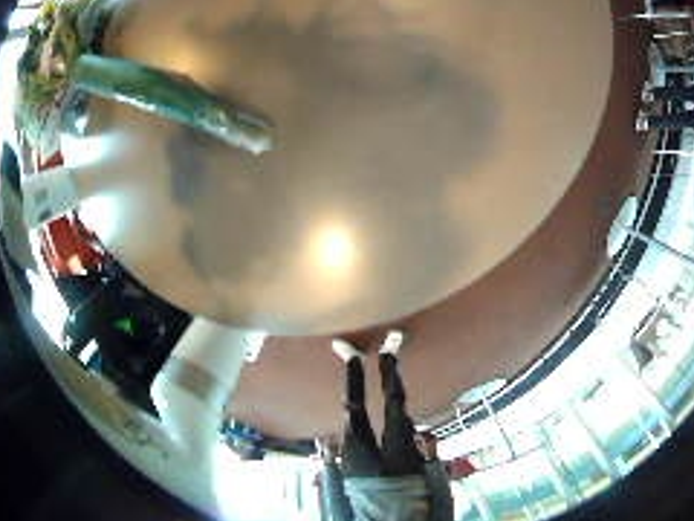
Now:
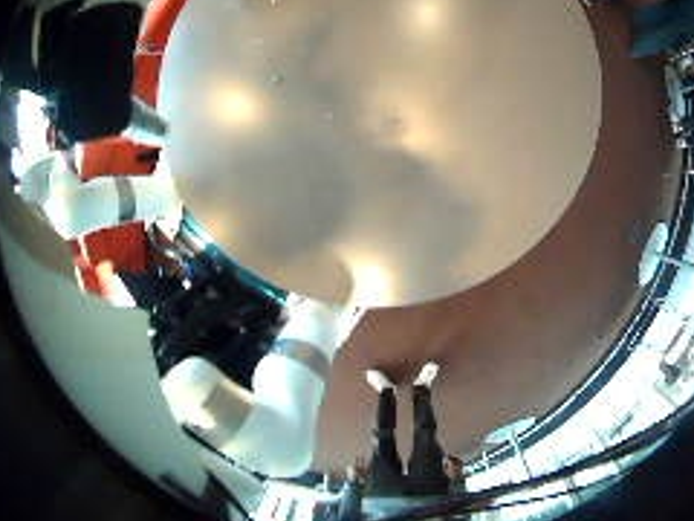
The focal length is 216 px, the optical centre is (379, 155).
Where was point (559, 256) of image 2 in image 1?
hidden
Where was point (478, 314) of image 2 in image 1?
hidden
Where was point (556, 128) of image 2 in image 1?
[554, 70]
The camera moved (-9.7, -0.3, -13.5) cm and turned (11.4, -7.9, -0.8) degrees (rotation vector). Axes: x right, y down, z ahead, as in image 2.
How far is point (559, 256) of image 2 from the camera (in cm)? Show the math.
Match in image 1: hidden, so can't triangulate
Estimated depth ≈ 102.3 cm
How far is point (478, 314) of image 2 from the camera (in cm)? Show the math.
Match in image 1: hidden, so can't triangulate
Estimated depth ≈ 102.6 cm
